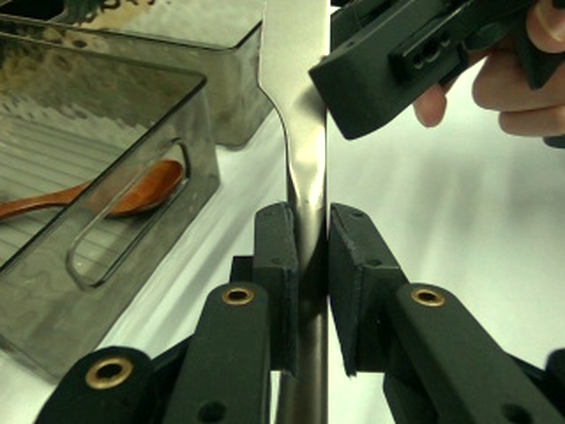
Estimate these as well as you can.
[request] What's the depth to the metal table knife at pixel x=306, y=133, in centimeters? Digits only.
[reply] 10
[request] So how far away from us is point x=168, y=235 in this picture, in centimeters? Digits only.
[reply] 21
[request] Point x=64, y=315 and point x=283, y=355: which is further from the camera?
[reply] point x=64, y=315
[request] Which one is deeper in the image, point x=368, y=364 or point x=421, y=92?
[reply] point x=421, y=92
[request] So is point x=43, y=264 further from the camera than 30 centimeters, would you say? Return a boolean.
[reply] False
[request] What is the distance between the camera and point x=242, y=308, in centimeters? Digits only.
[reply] 6
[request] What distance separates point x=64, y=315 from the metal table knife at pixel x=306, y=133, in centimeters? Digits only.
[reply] 13
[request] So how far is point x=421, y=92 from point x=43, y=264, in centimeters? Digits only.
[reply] 14
